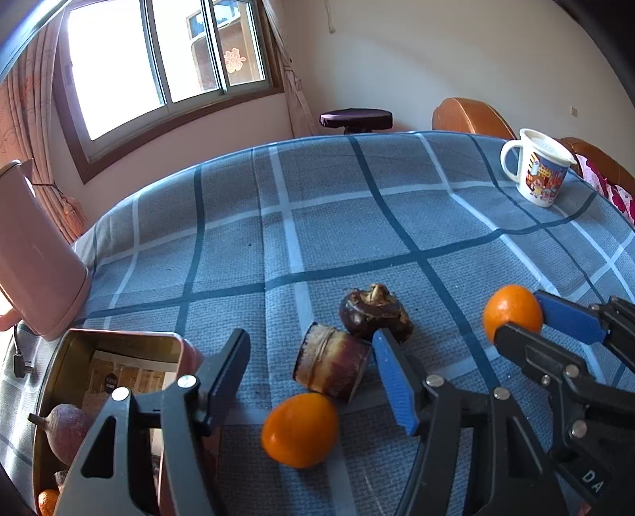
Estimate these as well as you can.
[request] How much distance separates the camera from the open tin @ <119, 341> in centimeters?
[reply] 12.9
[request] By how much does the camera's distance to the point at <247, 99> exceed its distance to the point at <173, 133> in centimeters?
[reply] 43.2
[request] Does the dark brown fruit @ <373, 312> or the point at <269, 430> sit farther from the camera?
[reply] dark brown fruit @ <373, 312>
